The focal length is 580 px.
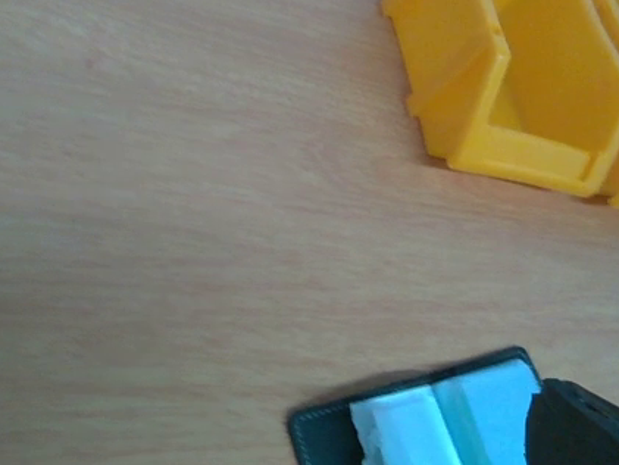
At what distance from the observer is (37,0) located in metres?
0.27

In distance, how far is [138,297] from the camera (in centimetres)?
23.3

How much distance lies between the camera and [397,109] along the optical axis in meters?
0.37

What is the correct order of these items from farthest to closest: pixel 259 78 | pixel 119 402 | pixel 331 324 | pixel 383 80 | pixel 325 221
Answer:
pixel 383 80
pixel 259 78
pixel 325 221
pixel 331 324
pixel 119 402

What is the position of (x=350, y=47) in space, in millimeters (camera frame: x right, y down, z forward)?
(27, -122, 379)

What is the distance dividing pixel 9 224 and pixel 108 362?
0.222ft

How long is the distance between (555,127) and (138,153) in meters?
0.29

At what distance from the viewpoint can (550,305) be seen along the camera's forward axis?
36.1 centimetres

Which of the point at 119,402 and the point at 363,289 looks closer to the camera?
the point at 119,402

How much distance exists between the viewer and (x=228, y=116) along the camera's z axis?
0.30 m

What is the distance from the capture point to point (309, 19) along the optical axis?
0.37 m

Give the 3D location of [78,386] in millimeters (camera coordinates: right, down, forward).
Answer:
(-85, 57, 207)

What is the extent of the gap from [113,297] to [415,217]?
7.10 inches

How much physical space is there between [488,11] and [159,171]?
20.3cm

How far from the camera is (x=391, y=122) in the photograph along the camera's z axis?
14.35 inches

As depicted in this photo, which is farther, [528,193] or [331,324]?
[528,193]

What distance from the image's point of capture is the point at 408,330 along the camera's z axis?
29.8 cm

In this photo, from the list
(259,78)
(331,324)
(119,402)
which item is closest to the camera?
(119,402)

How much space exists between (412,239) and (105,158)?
17.1cm

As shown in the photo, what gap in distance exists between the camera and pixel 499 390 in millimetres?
293

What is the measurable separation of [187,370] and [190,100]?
13.8 centimetres

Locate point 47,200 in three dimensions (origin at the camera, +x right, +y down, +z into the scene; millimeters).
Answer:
(-109, -13, 230)

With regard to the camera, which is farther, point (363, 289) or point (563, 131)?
point (563, 131)
